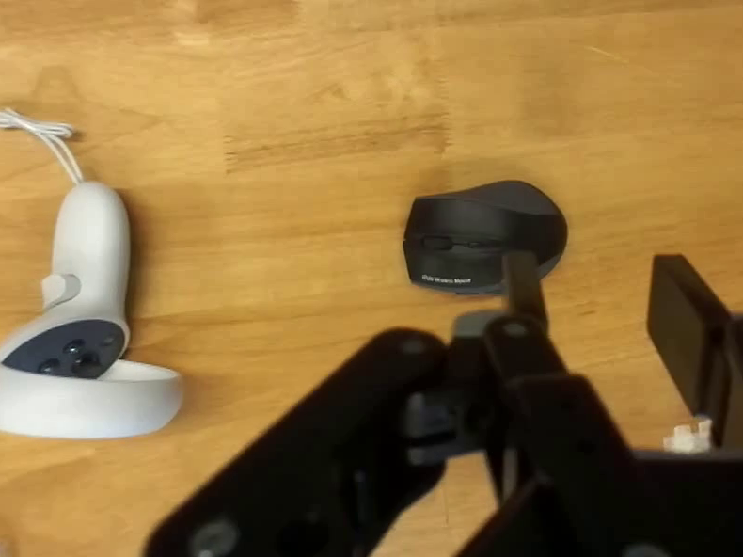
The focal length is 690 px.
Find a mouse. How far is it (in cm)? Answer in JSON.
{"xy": [479, 232], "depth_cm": 40.3}
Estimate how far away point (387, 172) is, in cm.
42.5
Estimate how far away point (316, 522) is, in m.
0.084
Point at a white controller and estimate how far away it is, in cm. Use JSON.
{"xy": [93, 294], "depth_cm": 36.8}
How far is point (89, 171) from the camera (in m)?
0.394
